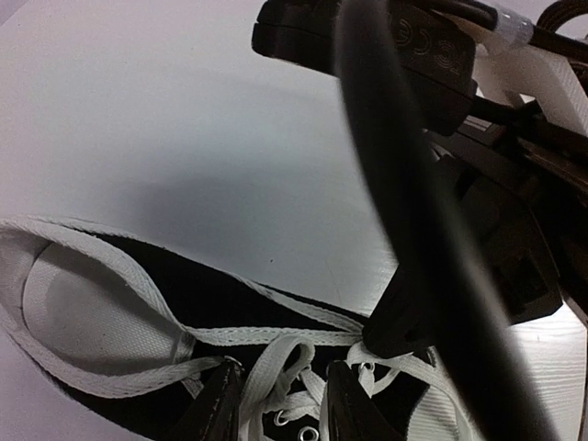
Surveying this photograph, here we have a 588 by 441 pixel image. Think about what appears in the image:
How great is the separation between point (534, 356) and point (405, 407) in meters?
0.174

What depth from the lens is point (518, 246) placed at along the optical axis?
0.071 metres

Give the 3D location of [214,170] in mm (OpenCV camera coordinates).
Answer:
(-44, -28, 191)

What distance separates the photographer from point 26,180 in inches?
6.25

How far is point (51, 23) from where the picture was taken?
21.4cm

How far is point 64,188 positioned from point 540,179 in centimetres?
23.1

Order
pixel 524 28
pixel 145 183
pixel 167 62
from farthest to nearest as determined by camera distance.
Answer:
pixel 167 62
pixel 145 183
pixel 524 28

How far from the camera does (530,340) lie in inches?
7.63

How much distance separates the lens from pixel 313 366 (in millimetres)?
111

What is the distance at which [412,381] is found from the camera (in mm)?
123

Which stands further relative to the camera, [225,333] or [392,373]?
[392,373]

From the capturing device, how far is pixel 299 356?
0.350 ft

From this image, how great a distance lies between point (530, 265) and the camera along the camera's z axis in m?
0.084

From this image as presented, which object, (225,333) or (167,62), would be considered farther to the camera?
(167,62)

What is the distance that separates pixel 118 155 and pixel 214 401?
0.166 metres

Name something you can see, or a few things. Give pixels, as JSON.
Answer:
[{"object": "thick cable", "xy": [413, 230]}]

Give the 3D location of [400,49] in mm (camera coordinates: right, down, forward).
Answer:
(24, -34, 55)

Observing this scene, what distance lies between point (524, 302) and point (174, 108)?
0.227 metres
